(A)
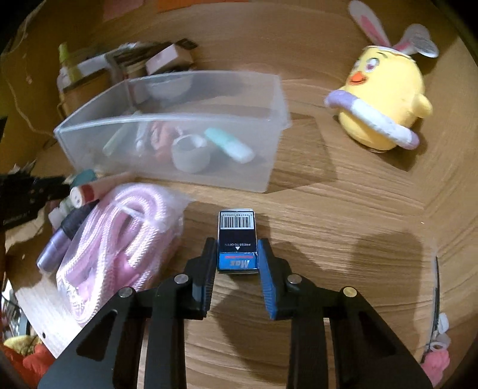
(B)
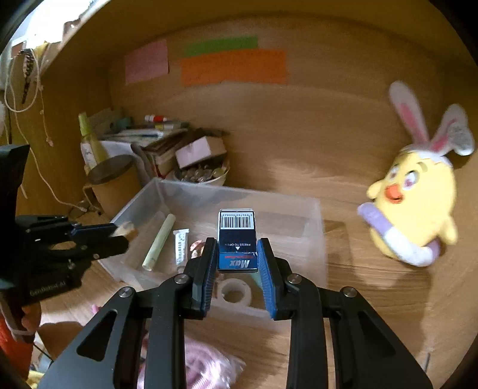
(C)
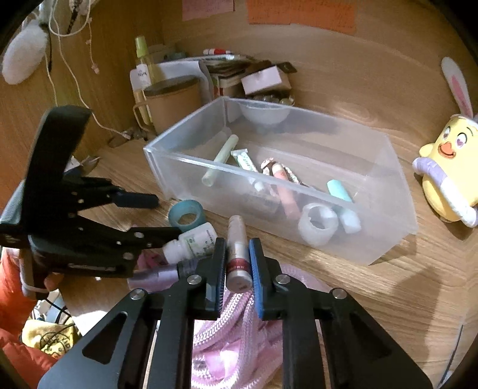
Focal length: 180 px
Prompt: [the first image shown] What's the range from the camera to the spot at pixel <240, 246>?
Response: 12.0 centimeters

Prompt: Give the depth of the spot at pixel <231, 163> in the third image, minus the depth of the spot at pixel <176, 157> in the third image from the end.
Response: 10.3 centimeters

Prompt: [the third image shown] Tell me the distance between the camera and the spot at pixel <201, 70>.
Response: 23.9 centimeters

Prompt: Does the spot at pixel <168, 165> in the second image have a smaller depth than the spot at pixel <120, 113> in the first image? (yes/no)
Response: no

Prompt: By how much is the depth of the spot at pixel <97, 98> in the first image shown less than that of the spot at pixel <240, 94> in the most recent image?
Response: 12.9 centimeters

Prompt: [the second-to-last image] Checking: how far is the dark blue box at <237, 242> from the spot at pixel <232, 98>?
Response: 28.0 centimeters

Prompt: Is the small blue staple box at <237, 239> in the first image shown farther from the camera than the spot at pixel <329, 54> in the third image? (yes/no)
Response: no

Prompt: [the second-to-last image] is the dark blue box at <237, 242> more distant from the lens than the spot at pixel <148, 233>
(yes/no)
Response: no

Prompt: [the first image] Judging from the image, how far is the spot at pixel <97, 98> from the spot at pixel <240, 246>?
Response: 27.7 centimeters

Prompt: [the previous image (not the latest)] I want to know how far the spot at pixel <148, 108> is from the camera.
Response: 37.1 centimeters

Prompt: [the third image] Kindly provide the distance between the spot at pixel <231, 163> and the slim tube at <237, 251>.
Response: 16.6 centimeters

